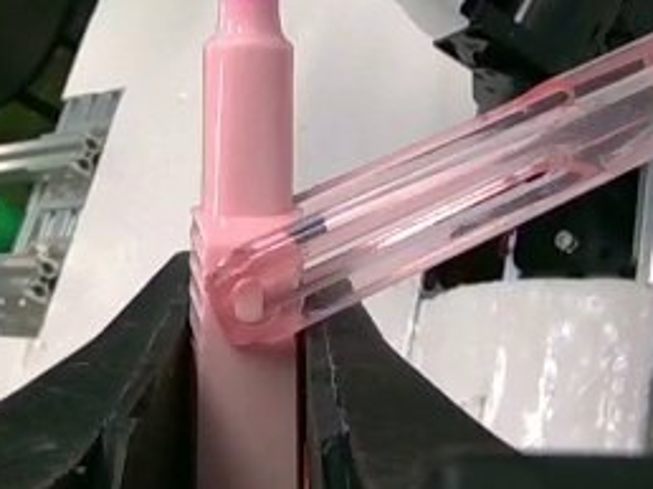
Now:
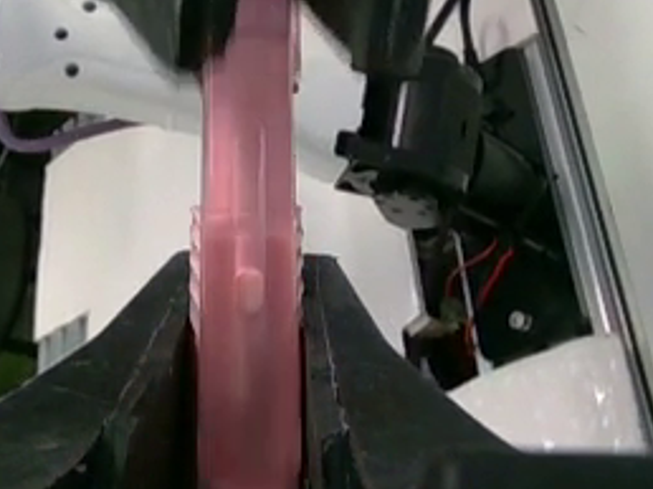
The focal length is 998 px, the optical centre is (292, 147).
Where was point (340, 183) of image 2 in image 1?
[443, 42]
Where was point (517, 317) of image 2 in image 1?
[564, 238]
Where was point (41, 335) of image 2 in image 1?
[69, 96]
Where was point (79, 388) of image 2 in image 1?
on the gripper
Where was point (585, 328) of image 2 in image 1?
[629, 271]
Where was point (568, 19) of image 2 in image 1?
out of view
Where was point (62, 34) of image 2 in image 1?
out of view
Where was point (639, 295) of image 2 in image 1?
out of view
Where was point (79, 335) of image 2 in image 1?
[108, 107]
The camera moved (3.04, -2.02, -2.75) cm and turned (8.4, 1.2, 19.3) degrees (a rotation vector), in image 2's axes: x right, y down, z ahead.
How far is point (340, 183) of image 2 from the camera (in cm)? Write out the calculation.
Match in image 1: (443, 42)
Lens distortion: small
Corrected for the turn = (443, 42) rotated by (-8.4, -1.2, -19.3) degrees = (403, 146)
Parallax in x = 403 - 340 = 63 px
Pixels from centre = 403 - 292 = 111 px
Depth = (focal length * move right - pixels from centre * move ahead) / parallax = (998 * 3.04 - 111 * (-2.75)) / 63 = (3033.92 - (-305.25)) / 63 = 3339.17 / 63 = 53.0 cm
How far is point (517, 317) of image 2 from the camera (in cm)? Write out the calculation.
Match in image 1: (564, 238)
Lens distortion: small
Corrected for the turn = (564, 238) rotated by (-8.4, -1.2, -19.3) degrees = (586, 291)
Parallax in x = 586 - 517 = 69 px
Pixels from centre = 586 - 292 = 294 px
Depth = (focal length * move right - pixels from centre * move ahead) / parallax = (998 * 3.04 - 294 * (-2.75)) / 69 = (3033.92 - (-808.5)) / 69 = 3842.42 / 69 = 55.7 cm
